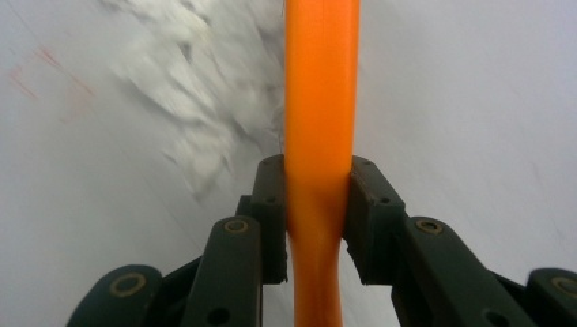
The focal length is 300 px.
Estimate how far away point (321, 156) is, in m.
0.089
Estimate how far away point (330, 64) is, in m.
0.084
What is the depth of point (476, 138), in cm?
17.2
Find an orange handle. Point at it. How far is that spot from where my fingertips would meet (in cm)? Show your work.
Where the fingertips would meet: pixel (311, 180), depth ≈ 11.2 cm
Orange handle: pixel (321, 19), depth ≈ 8.1 cm
Forward = object depth − fingertip depth = 8.1 − 11.2 = -3.1 cm
Right of the fingertips ≈ 0.0 cm
Down from the fingertips ≈ -4.6 cm
Total distance = √(forward² + right² + down²) = √((-3.1)² + 0.0² + (-4.6)²) = 5.5 cm
